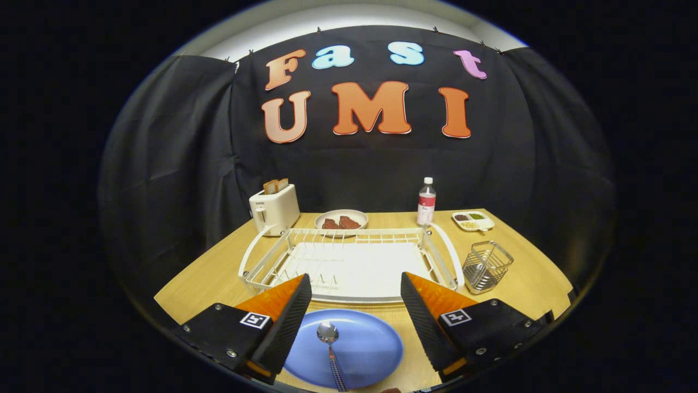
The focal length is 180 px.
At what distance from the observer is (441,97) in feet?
1.91

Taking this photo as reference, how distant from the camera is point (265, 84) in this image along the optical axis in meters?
0.66

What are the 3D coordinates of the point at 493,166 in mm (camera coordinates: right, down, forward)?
(679, -208, 650)

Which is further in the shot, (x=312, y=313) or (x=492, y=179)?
(x=492, y=179)

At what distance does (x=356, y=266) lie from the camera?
1.301 ft

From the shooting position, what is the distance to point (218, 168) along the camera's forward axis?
0.74 m

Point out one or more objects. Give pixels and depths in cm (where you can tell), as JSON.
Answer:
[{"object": "white toaster", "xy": [274, 209], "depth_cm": 53.6}, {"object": "wooden tabletop", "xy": [218, 278], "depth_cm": 31.7}, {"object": "small white divided tray", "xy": [473, 220], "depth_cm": 55.7}, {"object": "round blue plate", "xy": [360, 349]}, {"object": "clear bottle", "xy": [426, 202]}, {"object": "pale dish", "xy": [341, 219], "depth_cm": 67.2}]

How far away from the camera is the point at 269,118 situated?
0.73m

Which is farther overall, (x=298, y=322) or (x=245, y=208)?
(x=245, y=208)

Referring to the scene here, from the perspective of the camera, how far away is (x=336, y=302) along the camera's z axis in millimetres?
282

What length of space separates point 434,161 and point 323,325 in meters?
0.76

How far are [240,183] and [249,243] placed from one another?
1.735 ft

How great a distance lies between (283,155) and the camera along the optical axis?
79.4 centimetres

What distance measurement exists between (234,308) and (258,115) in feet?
3.26

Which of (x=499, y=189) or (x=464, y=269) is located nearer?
(x=464, y=269)

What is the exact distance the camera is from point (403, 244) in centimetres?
48.2

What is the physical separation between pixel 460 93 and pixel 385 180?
62.5 centimetres

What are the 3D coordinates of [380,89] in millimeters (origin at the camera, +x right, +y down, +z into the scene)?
(115, -564, 612)
